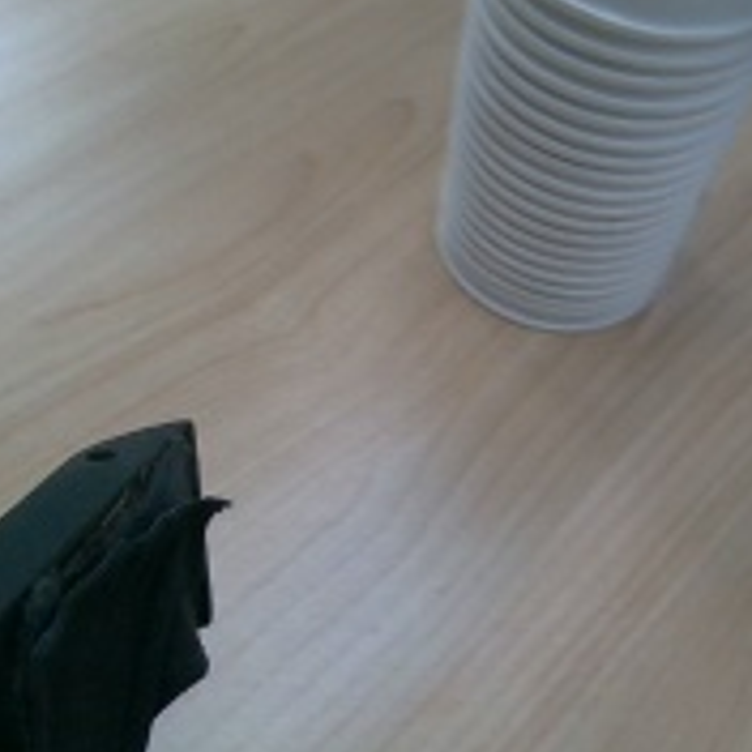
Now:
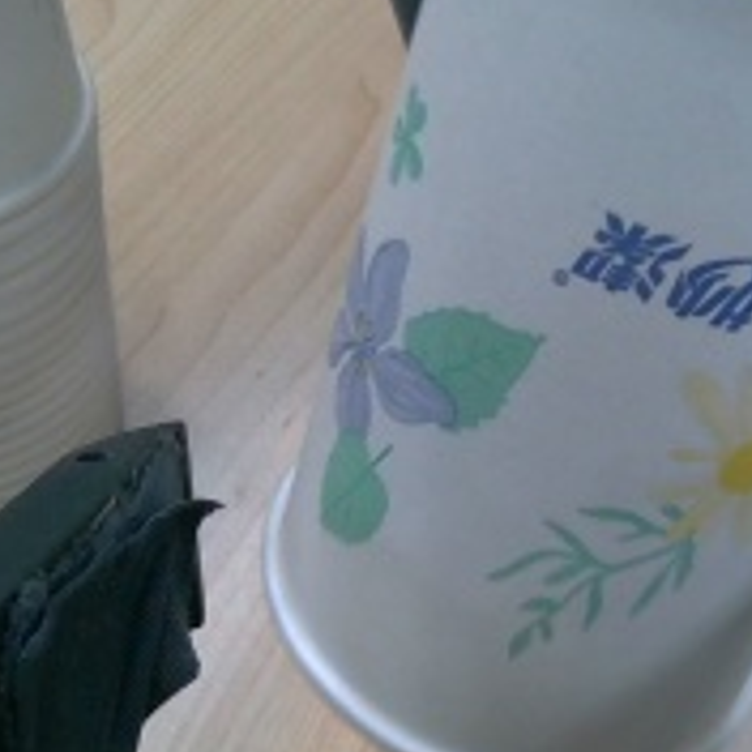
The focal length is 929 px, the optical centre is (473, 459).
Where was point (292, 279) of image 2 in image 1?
out of view
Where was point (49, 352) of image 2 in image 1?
[684, 185]
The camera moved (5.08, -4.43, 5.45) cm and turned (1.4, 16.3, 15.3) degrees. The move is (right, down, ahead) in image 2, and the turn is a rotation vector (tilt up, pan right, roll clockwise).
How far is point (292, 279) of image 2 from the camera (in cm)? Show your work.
Same point in image 1: out of view, so can't triangulate
Depth ≈ 28.0 cm
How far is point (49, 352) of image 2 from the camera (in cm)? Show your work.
Same point in image 1: (684, 185)
Lens distortion: small
Corrected for the turn = (684, 185) rotated by (-1.4, -16.3, -15.3) degrees = (344, 202)
Disparity in x = 344 - 49 = 295 px
Pixels from centre = 344 - 473 = -129 px
Depth = (focal length * move right - pixels from centre * move ahead) / disparity = (929 * 5.08 - (-129) * 5.45) / 295 = (4719.32 - (-703.05)) / 295 = 5422.37 / 295 = 18.4 cm
